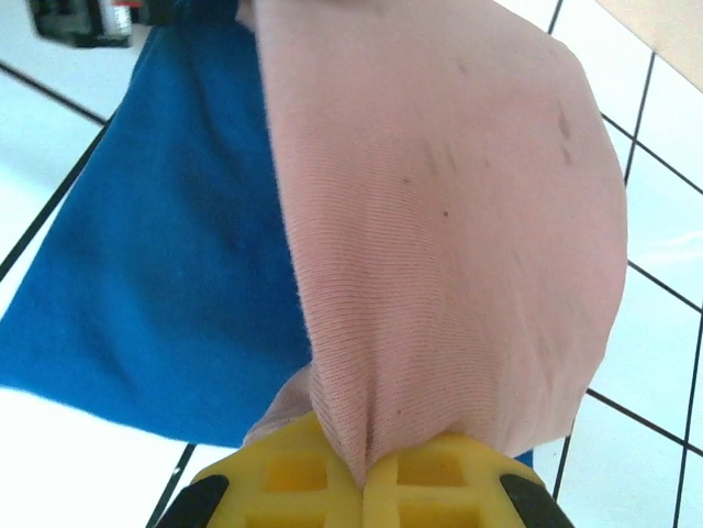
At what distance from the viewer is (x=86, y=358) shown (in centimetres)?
17.5

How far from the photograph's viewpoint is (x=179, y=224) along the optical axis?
7.79 inches

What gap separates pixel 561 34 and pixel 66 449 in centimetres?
40.0

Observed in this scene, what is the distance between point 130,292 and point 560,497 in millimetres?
257

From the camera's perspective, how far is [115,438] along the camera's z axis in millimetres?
177

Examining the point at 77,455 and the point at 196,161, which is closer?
the point at 77,455

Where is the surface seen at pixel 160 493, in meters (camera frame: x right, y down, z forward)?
(-0.079, 0.094, 0.180)

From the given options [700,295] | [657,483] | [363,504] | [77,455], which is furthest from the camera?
[700,295]

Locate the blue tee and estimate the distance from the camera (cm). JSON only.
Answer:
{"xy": [165, 253], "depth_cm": 19.3}

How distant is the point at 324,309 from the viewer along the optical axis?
69 millimetres

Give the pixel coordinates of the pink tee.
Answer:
[439, 219]

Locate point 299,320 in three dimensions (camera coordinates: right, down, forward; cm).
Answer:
(-2.5, 2.5, 21.1)

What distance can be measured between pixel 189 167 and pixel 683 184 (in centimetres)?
37.4

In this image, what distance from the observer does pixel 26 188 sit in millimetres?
183

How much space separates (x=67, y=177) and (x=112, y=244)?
3.7cm

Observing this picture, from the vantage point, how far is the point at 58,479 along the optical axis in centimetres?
16.8

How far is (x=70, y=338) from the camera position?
17.4 centimetres

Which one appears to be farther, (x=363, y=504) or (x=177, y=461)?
(x=177, y=461)

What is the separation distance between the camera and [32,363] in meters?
0.168
